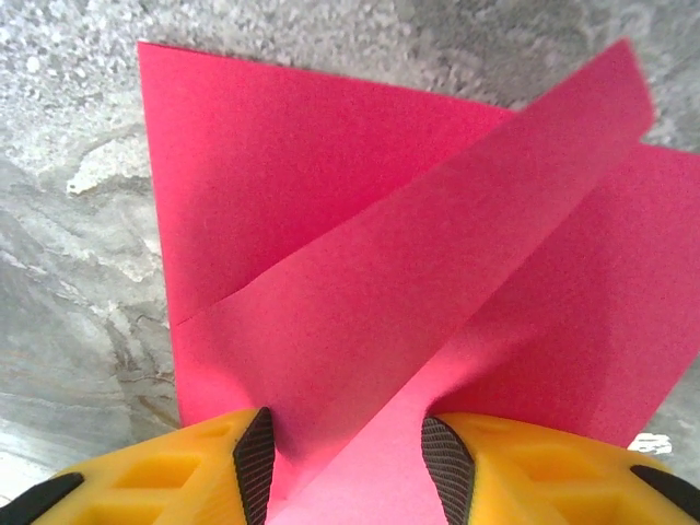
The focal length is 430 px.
Question: The spot at pixel (351, 443) vs the spot at pixel (363, 258), which is nearer the lens?
Answer: The spot at pixel (363, 258).

Question: Please identify which of the spot at pixel (336, 94) and the spot at pixel (305, 351) is nearest the camera.
Answer: The spot at pixel (336, 94).

Question: Depth estimate for the spot at pixel (246, 146), please. A rough figure will do.
Answer: Around 7 centimeters.

Question: What is the distance between the camera and the paper seen at (328, 219)? A rough figure will do.
Answer: Around 7 centimeters.

Question: Length of the straight line joining the spot at pixel (246, 146) and the spot at pixel (363, 258)? A rough figure will do.
Answer: Around 3 centimeters.

Question: What's the distance to the spot at pixel (616, 246) from the camera position? A rough figure will do.
Answer: Around 6 centimeters.

Question: Please report the distance between the lens and the spot at pixel (102, 140). A rough figure will do.
Answer: Around 8 centimeters.

Question: How far off is the spot at pixel (102, 140) from the paper seen at (328, 219)? A rough figure will do.
Answer: Around 5 centimeters.

